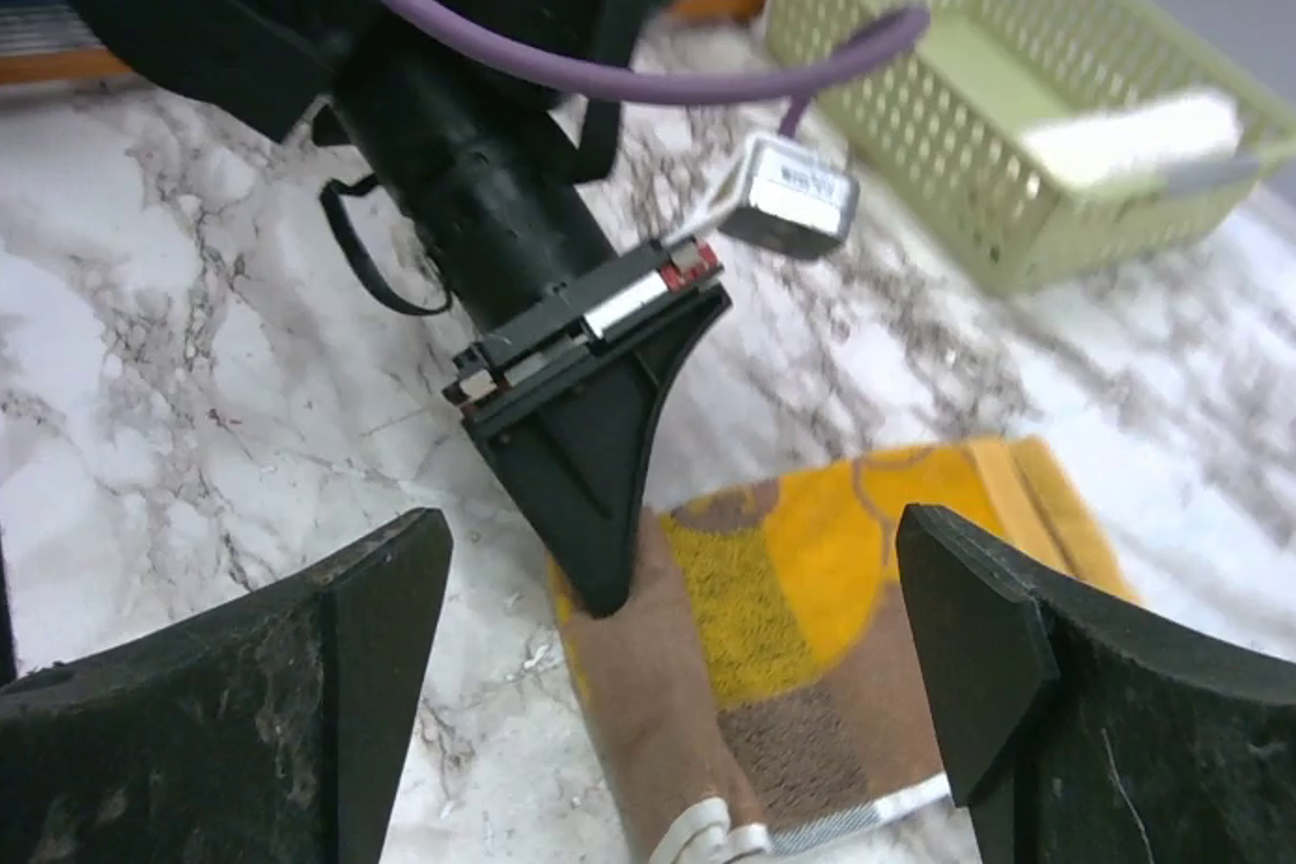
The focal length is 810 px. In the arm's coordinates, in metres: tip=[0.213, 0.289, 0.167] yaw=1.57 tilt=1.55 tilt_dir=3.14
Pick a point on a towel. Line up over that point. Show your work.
Towel: at (747, 676)
Spot straight below the gripper: (616, 751)
Gap right in the picture ~ 0.046 m
Gap up in the picture ~ 0.029 m
Picture right, in the arm's axes = (cos(yaw), sin(yaw)) = (cos(1.57), sin(1.57)) = (0.001, 1.000)
Picture up, in the arm's axes = (-sin(yaw), cos(yaw)) = (-1.000, 0.001)
Move = gap right * picture right + gap up * picture up = 0.046 * (0.001, 1.000) + 0.029 * (-1.000, 0.001) = (-0.029, 0.046) m
Goal = tip + move = (0.213, 0.289) + (-0.029, 0.046) = (0.184, 0.335) m
Distance to move = sqrt((-0.029)**2 + 0.046**2) = 0.054 m
Lined up to begin with (within 0.02 m)? 0.054 >= 0.02, so no
